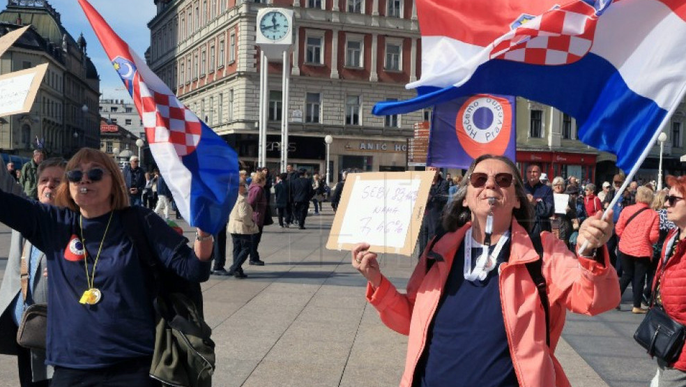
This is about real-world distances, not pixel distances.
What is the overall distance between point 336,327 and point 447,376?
4.74 meters

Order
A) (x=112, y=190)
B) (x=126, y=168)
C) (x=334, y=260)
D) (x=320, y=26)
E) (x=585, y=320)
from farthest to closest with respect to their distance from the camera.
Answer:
1. (x=320, y=26)
2. (x=126, y=168)
3. (x=334, y=260)
4. (x=585, y=320)
5. (x=112, y=190)

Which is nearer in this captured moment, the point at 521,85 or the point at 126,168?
the point at 521,85

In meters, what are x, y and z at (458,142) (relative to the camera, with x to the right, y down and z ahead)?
(0.77, -0.34, 4.62)

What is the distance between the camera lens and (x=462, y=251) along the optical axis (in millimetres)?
2805

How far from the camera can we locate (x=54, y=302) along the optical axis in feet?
10.1

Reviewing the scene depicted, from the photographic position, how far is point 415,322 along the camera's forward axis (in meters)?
2.77

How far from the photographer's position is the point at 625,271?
9170 millimetres

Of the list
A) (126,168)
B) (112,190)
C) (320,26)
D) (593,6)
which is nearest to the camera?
(112,190)

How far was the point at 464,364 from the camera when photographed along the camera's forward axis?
2.62 metres

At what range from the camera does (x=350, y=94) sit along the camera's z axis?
4431cm

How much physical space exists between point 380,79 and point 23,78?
137ft

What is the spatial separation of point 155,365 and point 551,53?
8.71 feet

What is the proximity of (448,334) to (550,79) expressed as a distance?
74.1 inches

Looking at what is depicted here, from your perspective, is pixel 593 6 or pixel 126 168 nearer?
pixel 593 6

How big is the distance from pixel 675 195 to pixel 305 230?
16.9 metres

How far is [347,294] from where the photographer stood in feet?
30.6

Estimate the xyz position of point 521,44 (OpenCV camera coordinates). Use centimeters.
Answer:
(100, -83, 386)

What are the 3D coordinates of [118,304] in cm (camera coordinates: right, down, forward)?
(-95, 47, 296)

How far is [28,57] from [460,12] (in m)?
78.6

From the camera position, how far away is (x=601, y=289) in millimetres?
2465

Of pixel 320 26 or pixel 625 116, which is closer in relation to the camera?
pixel 625 116

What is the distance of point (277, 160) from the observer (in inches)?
1712
